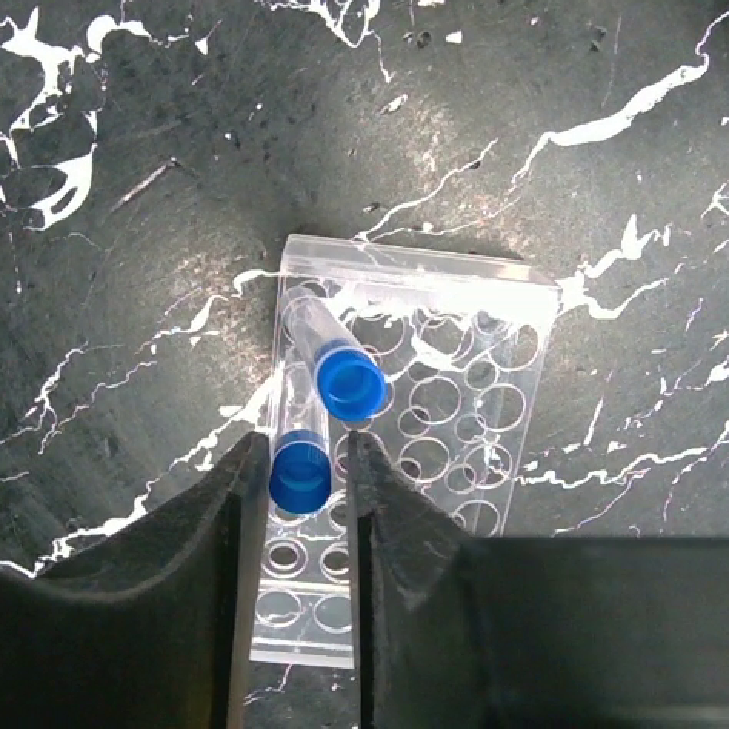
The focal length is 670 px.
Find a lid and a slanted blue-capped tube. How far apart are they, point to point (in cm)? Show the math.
Lid: pixel (299, 466), depth ≈ 13.7 cm
Slanted blue-capped tube: pixel (345, 371), depth ≈ 13.2 cm
Offset in the image plane ≈ 2.2 cm
Depth offset = 13.7 - 13.2 = 0.5 cm
Straight-line distance = √(offset in the image plane² + depth offset²) = √(2.2² + 0.5²) = 2.3 cm
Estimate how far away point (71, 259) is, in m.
0.206
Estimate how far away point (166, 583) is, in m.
0.078
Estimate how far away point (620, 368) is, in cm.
22.1
